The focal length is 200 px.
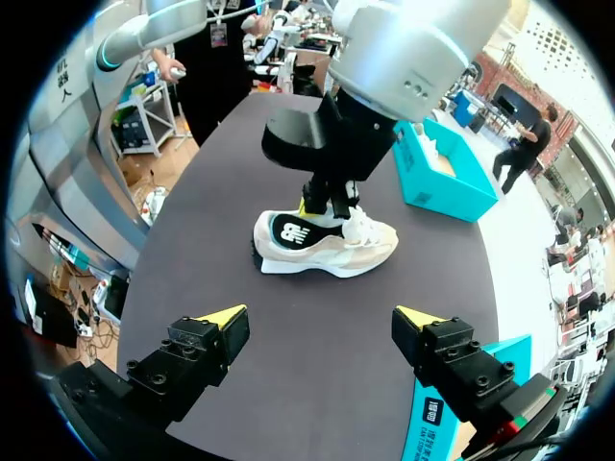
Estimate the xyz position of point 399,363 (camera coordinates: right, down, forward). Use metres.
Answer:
(0.154, 0.254, 0.323)

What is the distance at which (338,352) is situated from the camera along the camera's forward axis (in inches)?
12.72

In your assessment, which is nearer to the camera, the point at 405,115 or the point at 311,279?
the point at 405,115

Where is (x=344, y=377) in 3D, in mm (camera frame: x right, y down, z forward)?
(41, 257, 300)

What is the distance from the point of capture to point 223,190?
0.453 metres

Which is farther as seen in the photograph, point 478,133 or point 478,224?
point 478,133

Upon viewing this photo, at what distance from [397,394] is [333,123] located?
0.452 m

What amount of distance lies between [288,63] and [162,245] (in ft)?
6.592

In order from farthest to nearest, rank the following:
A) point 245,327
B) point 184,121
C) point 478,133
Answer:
point 478,133 → point 184,121 → point 245,327

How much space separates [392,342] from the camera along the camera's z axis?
0.345 meters

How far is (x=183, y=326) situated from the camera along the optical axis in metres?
0.063

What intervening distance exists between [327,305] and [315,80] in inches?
100.57

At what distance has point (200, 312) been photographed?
310mm

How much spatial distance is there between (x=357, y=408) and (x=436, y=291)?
1.036ft

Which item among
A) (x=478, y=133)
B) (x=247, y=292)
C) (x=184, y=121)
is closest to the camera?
(x=247, y=292)

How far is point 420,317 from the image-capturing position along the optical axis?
8.5cm

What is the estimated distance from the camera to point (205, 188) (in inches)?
17.58

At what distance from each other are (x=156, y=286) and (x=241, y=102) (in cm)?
80.1

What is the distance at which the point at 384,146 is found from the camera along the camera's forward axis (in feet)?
0.550

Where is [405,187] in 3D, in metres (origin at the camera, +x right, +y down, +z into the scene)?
(0.243, -0.141, 0.544)

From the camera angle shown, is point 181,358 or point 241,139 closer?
point 181,358

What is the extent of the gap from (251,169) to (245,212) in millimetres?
144

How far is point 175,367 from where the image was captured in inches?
1.69
